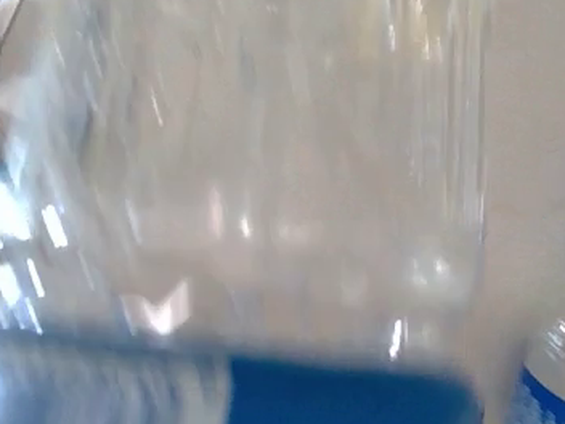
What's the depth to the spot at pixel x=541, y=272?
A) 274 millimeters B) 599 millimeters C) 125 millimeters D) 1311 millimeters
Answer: A
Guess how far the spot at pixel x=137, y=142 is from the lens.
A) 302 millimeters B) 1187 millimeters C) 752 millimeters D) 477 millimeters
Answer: A
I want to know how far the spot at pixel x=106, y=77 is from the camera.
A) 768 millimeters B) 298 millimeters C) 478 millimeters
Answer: B
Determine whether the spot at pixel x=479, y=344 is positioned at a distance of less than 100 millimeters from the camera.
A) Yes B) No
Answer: B
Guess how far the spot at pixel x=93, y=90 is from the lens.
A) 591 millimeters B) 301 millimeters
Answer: B
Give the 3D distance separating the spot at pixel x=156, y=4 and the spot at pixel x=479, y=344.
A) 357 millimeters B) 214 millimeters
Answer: B
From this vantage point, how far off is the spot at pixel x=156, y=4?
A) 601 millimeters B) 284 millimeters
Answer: B
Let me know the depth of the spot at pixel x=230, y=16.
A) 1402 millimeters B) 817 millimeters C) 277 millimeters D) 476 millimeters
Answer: C
